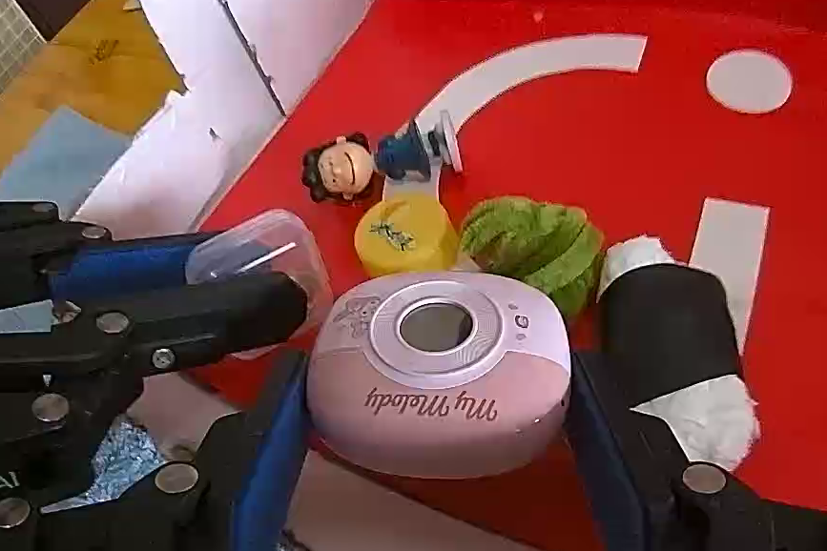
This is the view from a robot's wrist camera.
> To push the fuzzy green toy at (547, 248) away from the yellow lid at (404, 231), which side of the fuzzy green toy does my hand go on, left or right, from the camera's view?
left
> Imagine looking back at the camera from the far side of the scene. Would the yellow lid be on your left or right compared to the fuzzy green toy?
right
